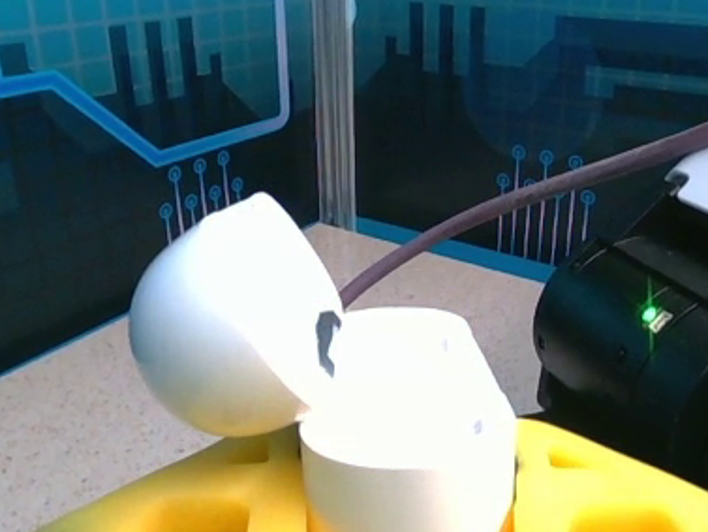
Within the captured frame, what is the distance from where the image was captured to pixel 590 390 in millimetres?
214

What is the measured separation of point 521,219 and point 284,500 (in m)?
0.86

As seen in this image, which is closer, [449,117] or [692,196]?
[692,196]

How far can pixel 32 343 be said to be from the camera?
2.473 feet

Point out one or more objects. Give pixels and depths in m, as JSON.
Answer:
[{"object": "lid", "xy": [224, 337], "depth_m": 0.065}]

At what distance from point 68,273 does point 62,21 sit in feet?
0.82

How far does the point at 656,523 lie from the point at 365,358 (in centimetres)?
3.5

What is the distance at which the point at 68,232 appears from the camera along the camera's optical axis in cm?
75.2

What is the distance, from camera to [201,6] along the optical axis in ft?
2.64

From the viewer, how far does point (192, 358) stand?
0.07m

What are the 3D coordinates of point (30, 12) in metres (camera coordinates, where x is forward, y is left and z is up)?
(0.660, 0.293, 0.230)

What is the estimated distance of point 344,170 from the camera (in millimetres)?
1025

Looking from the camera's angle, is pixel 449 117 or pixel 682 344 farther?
pixel 449 117

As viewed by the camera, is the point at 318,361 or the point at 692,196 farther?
the point at 692,196

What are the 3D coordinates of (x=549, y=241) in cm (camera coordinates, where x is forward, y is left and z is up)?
(88.9, -24.1, 3.0)

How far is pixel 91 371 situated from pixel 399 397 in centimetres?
68.5

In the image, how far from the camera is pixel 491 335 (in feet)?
2.43

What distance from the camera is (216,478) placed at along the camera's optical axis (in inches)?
2.95
